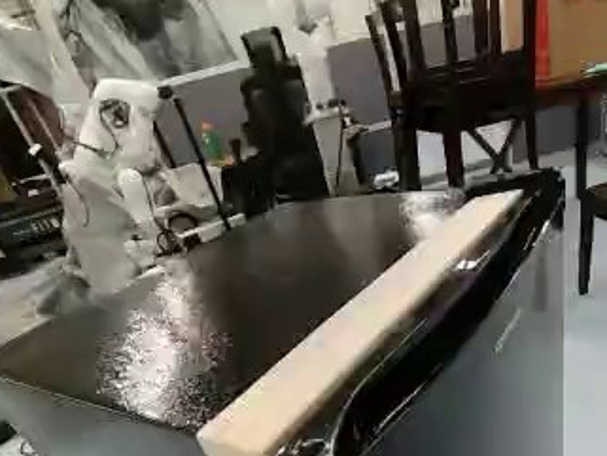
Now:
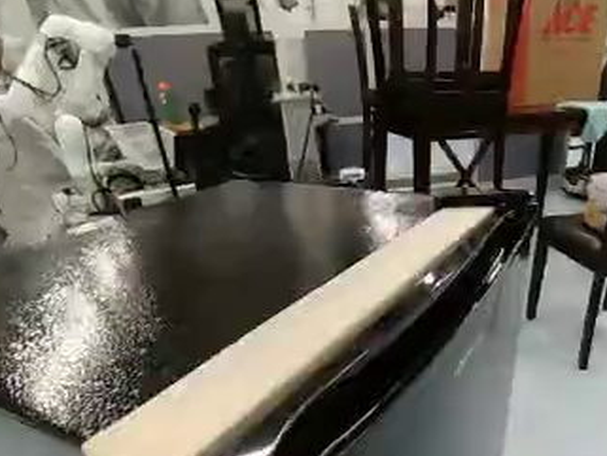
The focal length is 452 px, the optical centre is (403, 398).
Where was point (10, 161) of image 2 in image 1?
[83, 219]
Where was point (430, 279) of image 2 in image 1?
[464, 265]
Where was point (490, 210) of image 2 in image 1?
[519, 193]
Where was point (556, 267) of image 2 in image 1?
[605, 237]
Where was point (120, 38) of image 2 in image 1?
[162, 90]
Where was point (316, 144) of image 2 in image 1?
[350, 156]
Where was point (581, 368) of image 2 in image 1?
out of view
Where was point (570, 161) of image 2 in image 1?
out of view
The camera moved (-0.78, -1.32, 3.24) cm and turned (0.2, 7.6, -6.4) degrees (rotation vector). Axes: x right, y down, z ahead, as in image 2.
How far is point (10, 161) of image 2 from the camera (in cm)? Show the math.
In image 1: (83, 219)
Lens distortion: too large to triangulate
Depth by eye ≈ 228.9 cm
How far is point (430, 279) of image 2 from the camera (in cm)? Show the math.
In image 1: (464, 265)
Lens distortion: small
Corrected for the turn = (464, 265) rotated by (-0.2, -7.6, 6.4) degrees = (418, 272)
Disparity in x = 418 - 430 = -12 px
Pixels from centre = 418 - 403 = 15 px
Depth = (focal length × move right - pixels from centre × move ahead) / disparity = (452 × (-0.78) - 15 × 3.24) / (-12) = (-352.56 - 48.6) / (-12) = -401.16 / (-12) = 33.4 cm
